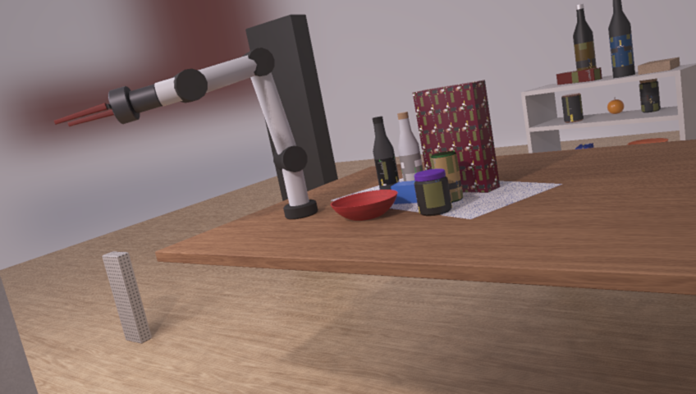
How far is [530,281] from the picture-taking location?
2.924ft

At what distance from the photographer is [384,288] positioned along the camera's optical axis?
2.62m

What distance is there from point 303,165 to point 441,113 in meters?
0.40

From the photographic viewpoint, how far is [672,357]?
1632 millimetres

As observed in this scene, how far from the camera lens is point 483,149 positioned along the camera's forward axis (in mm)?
1428

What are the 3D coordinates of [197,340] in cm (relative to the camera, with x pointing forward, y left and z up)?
(243.6, 64.9, -61.7)

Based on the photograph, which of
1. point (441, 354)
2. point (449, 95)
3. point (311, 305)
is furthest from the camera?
point (311, 305)

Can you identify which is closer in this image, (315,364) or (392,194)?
(392,194)

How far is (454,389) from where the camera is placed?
1.69m

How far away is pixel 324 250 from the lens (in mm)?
1206

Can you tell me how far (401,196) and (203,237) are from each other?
0.56 meters

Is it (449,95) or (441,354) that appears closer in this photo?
(449,95)

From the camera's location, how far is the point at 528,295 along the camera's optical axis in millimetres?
2243

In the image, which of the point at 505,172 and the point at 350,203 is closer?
the point at 350,203

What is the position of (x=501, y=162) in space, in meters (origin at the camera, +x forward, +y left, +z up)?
(1.822, -0.496, 0.110)

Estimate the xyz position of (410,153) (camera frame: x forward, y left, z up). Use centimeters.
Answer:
(156.0, -17.3, 12.1)

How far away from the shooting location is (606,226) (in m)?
1.01

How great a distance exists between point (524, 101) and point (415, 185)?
123.8cm

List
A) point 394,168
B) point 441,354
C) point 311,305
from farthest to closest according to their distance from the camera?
point 311,305, point 441,354, point 394,168

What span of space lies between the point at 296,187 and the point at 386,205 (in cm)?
30.9

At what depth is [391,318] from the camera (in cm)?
227.6

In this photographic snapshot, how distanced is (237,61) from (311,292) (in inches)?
60.85

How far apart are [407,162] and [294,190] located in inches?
12.73
